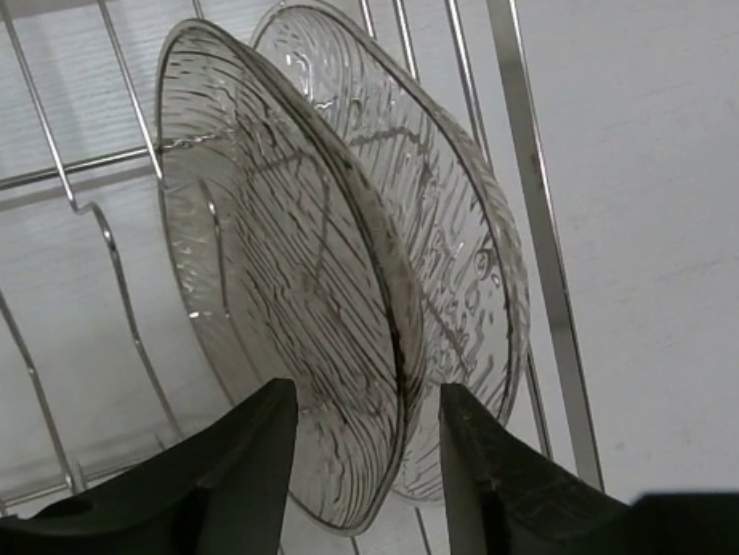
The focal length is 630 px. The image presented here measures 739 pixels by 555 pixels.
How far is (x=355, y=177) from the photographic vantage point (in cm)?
13.0

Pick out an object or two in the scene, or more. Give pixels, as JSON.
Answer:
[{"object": "clear glass plate", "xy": [273, 255]}, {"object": "wire dish rack", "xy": [531, 193]}]

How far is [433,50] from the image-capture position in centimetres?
26.6

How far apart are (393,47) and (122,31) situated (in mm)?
103

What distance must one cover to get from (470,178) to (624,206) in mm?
190

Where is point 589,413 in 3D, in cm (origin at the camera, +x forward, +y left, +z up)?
(30.1, -10.8, -6.6)

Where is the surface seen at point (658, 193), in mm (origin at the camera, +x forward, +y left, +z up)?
(296, -136, 40)

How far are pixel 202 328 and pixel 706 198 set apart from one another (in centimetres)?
24.1

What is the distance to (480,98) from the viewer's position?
273mm

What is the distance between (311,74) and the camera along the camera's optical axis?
15.9 cm

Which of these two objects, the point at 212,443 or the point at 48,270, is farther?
the point at 48,270

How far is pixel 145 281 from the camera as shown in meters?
0.25

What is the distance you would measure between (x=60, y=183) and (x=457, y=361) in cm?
17.6

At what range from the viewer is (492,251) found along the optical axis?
0.435ft

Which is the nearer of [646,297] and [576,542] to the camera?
[576,542]

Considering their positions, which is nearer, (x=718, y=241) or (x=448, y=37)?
(x=448, y=37)

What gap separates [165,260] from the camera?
250 mm

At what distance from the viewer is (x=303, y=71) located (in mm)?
162
